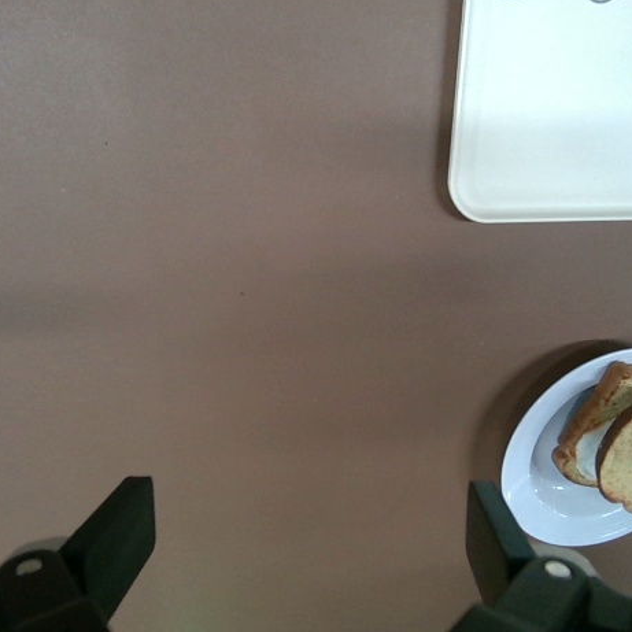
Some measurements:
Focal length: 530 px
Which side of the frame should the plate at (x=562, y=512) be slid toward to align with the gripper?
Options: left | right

left

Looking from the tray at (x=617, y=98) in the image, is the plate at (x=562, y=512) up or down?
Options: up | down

down

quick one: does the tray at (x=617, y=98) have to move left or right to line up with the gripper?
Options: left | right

left

